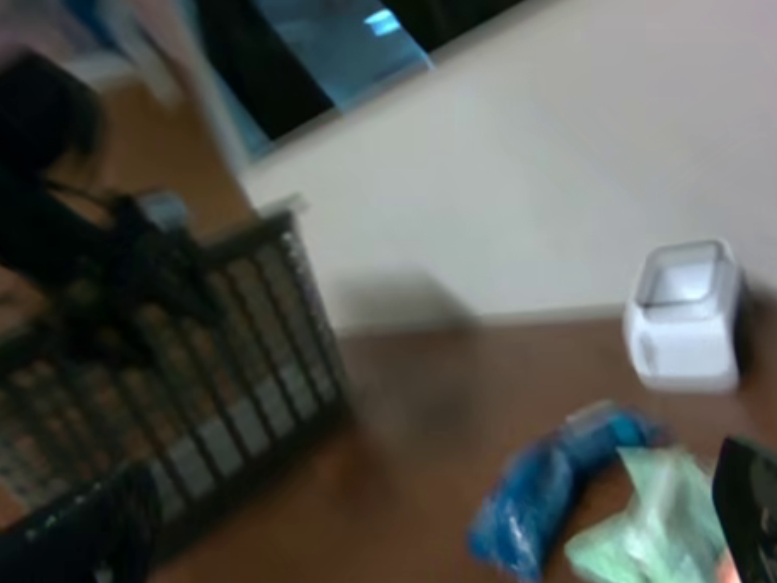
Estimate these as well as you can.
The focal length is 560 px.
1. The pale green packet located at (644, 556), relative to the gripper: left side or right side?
Going by the photo, right.
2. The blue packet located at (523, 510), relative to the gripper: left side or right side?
Going by the photo, right.
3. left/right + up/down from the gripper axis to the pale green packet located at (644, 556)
The gripper should go 11.8 centimeters to the right and 17.9 centimeters down.
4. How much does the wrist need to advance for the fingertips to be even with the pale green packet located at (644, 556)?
13.8 centimeters or so.
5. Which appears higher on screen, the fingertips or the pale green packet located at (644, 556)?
In the image, the fingertips appear higher than the pale green packet located at (644, 556).
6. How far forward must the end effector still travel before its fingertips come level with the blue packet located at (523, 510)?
20.8 centimeters ahead.
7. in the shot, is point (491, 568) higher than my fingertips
No.
